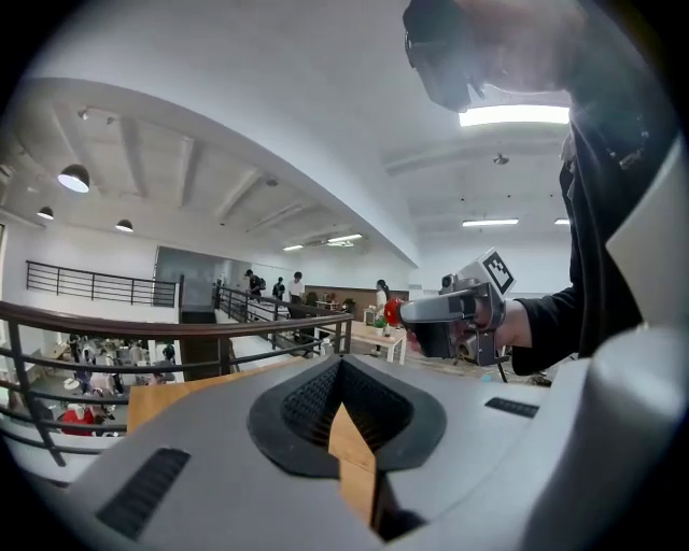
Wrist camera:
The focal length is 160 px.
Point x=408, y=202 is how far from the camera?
About 228.1 centimeters.

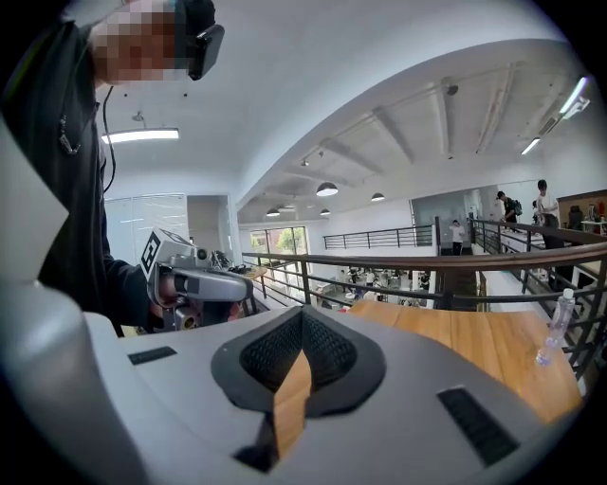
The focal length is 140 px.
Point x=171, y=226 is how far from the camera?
About 178.3 centimeters.

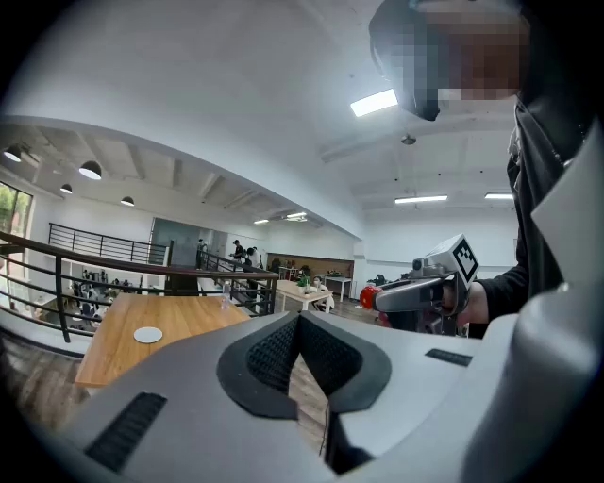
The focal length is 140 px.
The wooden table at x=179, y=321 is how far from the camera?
About 59.4 centimeters.

